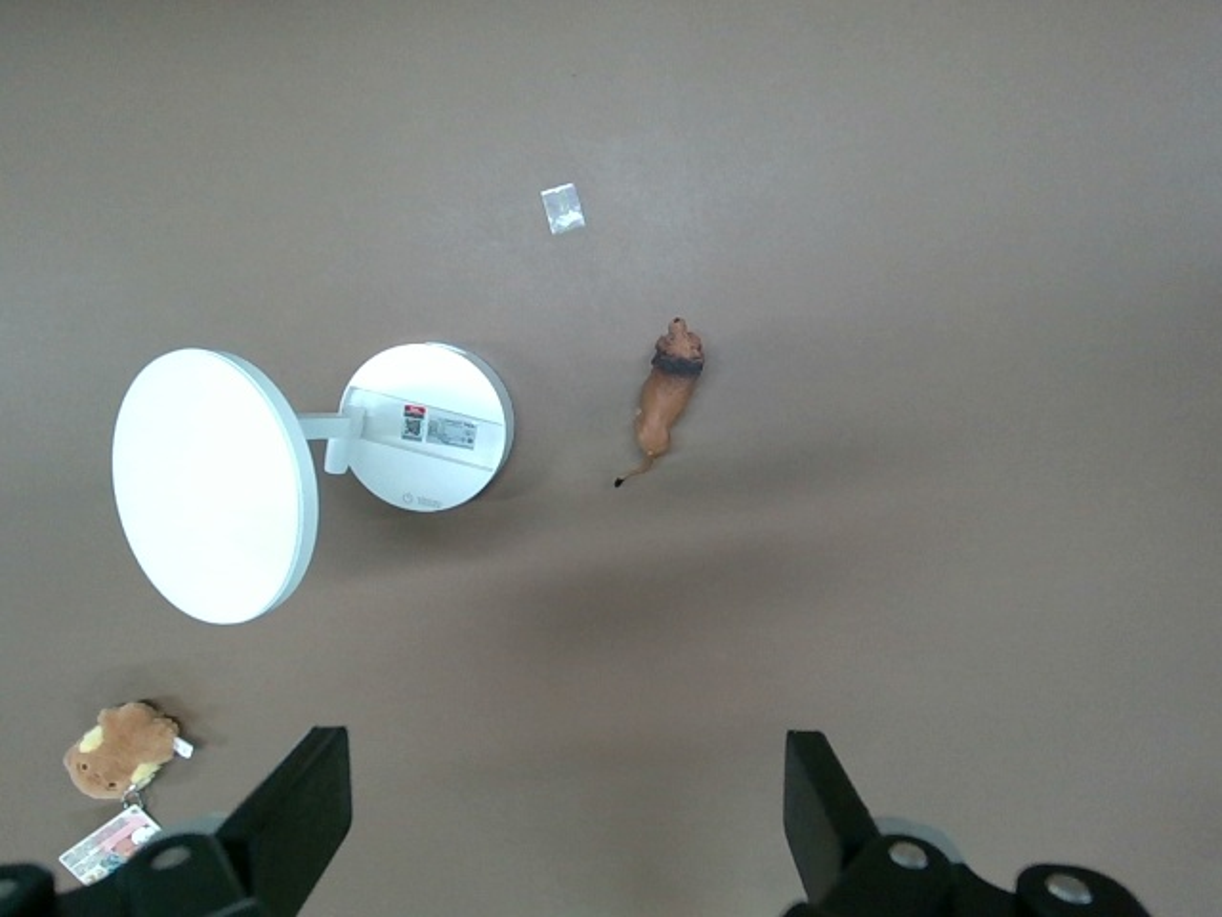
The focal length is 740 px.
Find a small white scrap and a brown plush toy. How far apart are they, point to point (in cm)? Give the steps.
Small white scrap: pixel (562, 211), depth ≈ 51.1 cm
Brown plush toy: pixel (121, 747), depth ≈ 55.8 cm
Difference across the image ≈ 51.8 cm
Depth difference = 55.8 - 51.1 = 4.7 cm
Total distance = sqrt(difference across the image^2 + depth difference^2) = sqrt(51.8^2 + 4.7^2) = 52.0 cm
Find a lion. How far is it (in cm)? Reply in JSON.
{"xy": [667, 396], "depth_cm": 49.2}
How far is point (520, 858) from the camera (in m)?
0.61
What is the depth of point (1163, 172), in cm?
50.0
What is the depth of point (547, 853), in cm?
60.8
